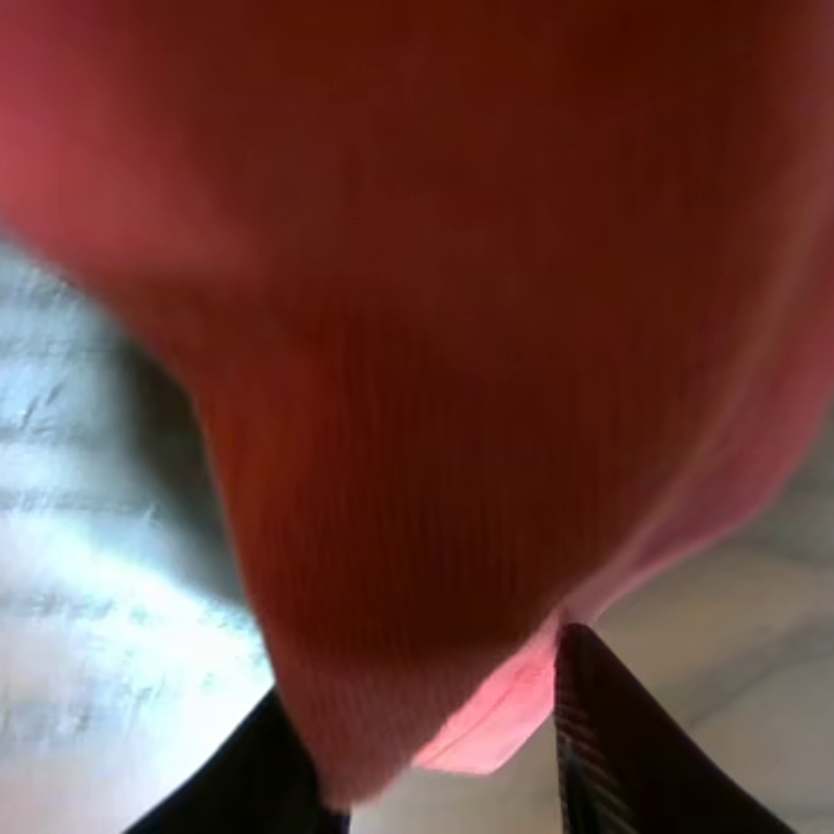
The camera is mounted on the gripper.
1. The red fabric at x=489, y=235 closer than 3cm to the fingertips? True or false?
False
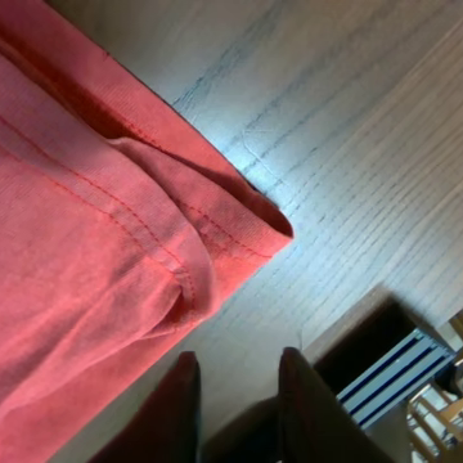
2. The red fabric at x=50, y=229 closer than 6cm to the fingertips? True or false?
False
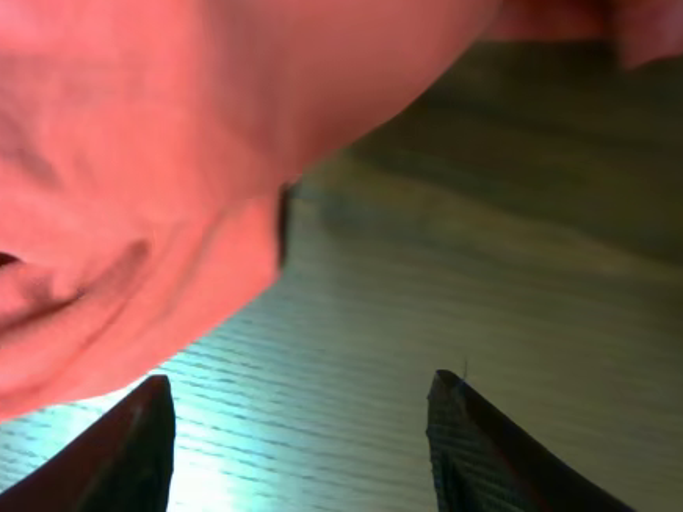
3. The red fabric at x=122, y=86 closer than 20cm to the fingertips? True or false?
True
